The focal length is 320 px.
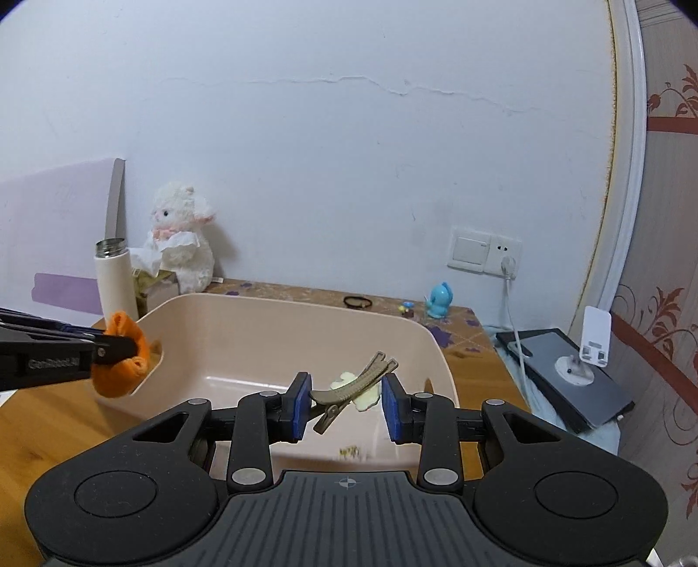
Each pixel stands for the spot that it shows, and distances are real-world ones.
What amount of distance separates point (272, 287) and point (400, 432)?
0.630 meters

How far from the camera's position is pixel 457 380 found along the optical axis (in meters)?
0.458

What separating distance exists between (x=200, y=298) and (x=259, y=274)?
36.8 centimetres

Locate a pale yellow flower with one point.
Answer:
(368,397)

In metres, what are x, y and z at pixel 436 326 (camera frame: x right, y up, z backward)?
(0.166, -0.038, -0.614)

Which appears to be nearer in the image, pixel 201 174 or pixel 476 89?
pixel 476 89

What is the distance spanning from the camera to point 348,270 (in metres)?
0.704

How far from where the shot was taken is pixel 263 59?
0.511 meters

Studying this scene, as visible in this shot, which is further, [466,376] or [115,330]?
[466,376]

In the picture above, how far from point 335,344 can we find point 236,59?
61.9cm

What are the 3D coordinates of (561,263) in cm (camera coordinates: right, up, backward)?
(51.5, 10.5, -66.9)

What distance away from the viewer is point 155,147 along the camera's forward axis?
588 millimetres

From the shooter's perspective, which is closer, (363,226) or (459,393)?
(459,393)

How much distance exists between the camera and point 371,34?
0.483 m

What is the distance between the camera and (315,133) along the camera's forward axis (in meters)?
0.583

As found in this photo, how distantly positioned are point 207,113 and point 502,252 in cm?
71.5

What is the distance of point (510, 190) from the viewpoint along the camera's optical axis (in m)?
0.610

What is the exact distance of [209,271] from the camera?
0.643 meters
